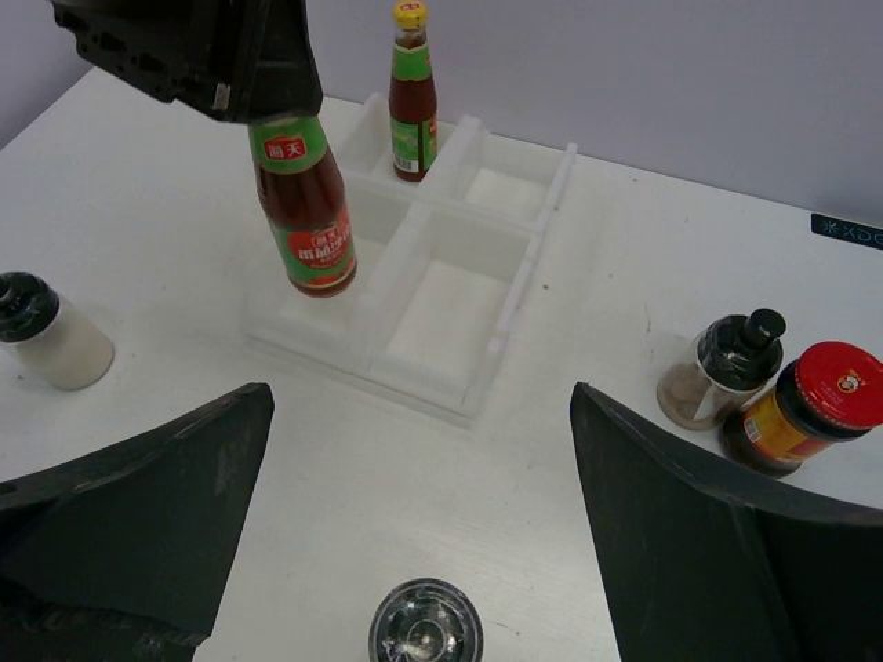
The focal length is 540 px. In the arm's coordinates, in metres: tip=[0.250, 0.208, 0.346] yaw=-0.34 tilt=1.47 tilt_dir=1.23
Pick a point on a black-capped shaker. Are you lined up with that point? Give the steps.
Black-capped shaker: pixel (720, 364)
Where the gripper would land if lowered straight down: (440, 589)
Gap right in the picture ≈ 0.217 m
Gap up in the picture ≈ 0.143 m
Picture right, in the arm's axes = (cos(yaw), sin(yaw)) = (cos(-0.34), sin(-0.34)) = (0.943, -0.333)
Picture up, in the arm's axes = (-sin(yaw), cos(yaw)) = (0.333, 0.943)
Move = gap right · picture right + gap up · picture up = 0.217 · (0.943, -0.333) + 0.143 · (0.333, 0.943) = (0.252, 0.063) m
Target = tip + move = (0.250, 0.208) + (0.252, 0.063) = (0.502, 0.271) m
Distance to move = √(0.252² + 0.063²) = 0.260 m
Lined up (within 0.02 m)? 0.260 ≥ 0.02, so no
